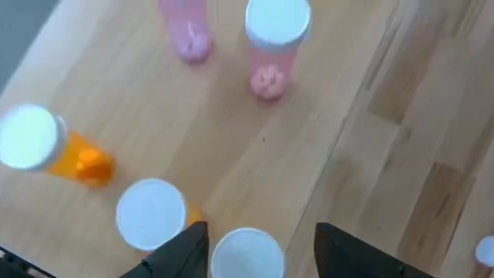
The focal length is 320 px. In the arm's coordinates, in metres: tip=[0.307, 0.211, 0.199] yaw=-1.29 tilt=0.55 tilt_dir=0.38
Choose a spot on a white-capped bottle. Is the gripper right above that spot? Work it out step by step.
White-capped bottle: pixel (246, 264)
Going straight down, the gripper lands at: (267, 238)
Gap right in the picture ≈ -0.008 m
Gap up in the picture ≈ -0.008 m
Picture right, in the arm's axes = (cos(yaw), sin(yaw)) = (cos(-1.29), sin(-1.29)) = (0.277, -0.961)
Picture up, in the arm's axes = (-sin(yaw), cos(yaw)) = (0.961, 0.277)
Move = gap right × picture right + gap up × picture up = -0.008 × (0.277, -0.961) + (-0.008) × (0.961, 0.277) = (-0.010, 0.005) m
Target = tip + move = (0.307, 0.211) + (-0.010, 0.005) = (0.297, 0.216) m
Length of the move = √((-0.010)² + 0.005²) = 0.011 m
Lined up (within 0.02 m)? 0.011 < 0.02, so yes
